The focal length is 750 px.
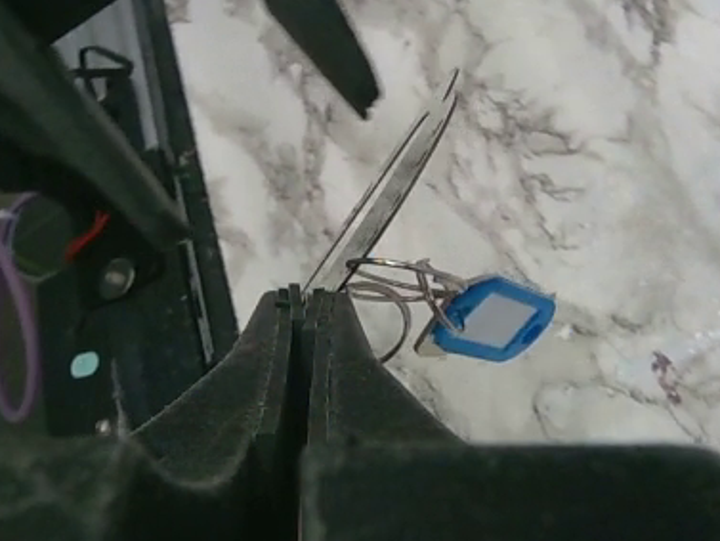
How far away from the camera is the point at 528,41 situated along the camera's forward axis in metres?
0.44

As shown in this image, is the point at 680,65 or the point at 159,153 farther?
the point at 159,153

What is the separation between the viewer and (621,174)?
1.272 feet

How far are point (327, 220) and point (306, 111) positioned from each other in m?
0.09

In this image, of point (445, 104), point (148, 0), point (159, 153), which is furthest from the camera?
point (148, 0)

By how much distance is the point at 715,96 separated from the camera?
0.38 metres

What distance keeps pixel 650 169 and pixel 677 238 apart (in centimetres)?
4.0

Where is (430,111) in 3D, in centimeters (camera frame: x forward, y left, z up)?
(45.4, -4.3, 9.7)

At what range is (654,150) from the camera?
0.38 metres

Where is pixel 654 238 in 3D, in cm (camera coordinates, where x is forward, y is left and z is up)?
(37.0, -14.5, 1.6)

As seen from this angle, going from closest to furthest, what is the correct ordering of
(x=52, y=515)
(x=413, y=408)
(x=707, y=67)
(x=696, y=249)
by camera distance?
(x=52, y=515)
(x=413, y=408)
(x=696, y=249)
(x=707, y=67)

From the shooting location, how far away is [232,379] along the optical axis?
0.10 meters

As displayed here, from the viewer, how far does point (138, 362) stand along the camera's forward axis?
1.601 ft

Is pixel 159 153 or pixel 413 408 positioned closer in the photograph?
pixel 413 408

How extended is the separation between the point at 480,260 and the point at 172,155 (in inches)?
10.26

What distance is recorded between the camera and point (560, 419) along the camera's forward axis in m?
0.36

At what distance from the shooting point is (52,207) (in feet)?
1.91

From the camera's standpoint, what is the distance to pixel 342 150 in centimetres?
47.5

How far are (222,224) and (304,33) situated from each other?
34.8cm

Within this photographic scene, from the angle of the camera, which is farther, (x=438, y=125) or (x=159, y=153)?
(x=159, y=153)

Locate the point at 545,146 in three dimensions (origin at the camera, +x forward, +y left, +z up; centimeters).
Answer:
(41.3, -10.3, 6.9)

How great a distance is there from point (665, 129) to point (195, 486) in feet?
1.28

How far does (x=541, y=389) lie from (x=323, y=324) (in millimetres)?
269
